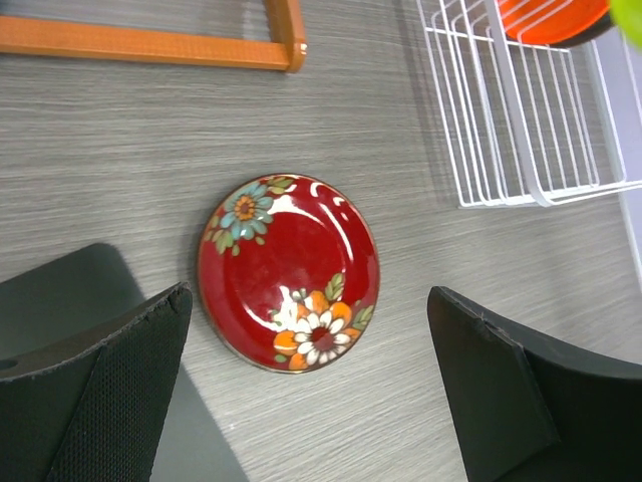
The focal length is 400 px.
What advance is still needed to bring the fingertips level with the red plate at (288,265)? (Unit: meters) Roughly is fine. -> 0.11 m
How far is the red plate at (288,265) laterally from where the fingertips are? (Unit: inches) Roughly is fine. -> 1 in left
